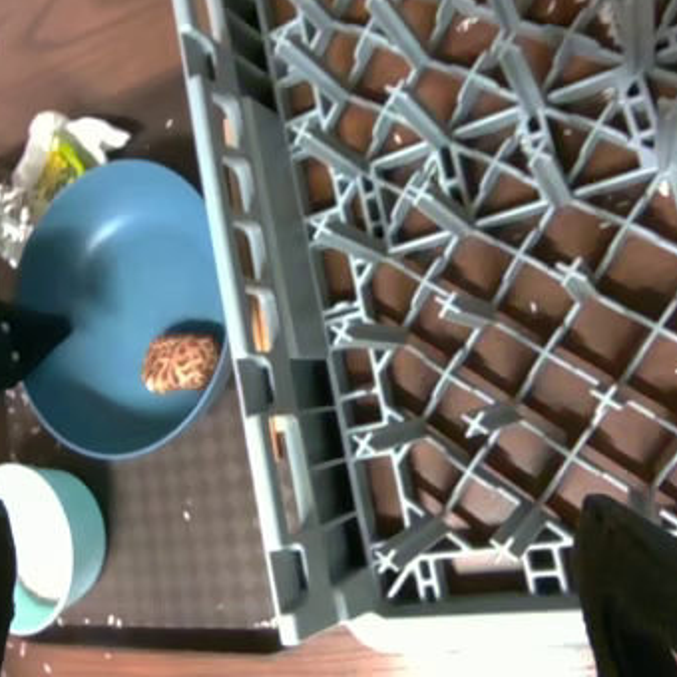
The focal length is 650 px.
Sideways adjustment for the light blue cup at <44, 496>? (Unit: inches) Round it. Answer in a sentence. The left/right gap between the gripper fingers and the light blue cup at <44, 496> measures 7 inches left.
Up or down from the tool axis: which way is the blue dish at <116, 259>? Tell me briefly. You'd move down.
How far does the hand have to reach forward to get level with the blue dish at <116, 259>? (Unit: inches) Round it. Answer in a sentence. Measured along the approach axis, the fingertips are short of the blue dish at <116, 259> by 16 inches.
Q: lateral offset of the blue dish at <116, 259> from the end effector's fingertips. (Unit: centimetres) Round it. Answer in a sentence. Relative to the jaws, the side-to-side position of the blue dish at <116, 259> is 15 centimetres left.
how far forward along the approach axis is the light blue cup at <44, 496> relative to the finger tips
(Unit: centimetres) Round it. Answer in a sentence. The gripper's remaining advance to be level with the light blue cup at <44, 496> is 30 centimetres.
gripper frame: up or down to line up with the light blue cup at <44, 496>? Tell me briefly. Go down.
